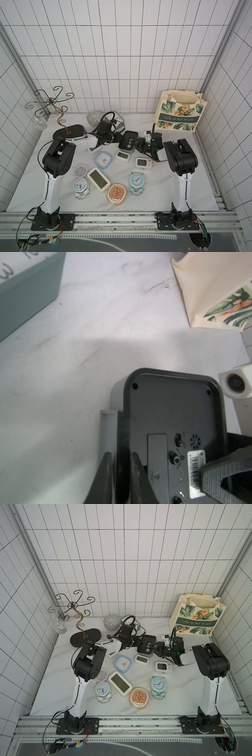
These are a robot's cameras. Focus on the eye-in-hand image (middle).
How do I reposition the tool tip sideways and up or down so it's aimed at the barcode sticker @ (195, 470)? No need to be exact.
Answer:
0.06 metres to the right, then 0.03 metres down
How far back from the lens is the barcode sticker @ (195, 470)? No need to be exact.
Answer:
about 0.11 metres
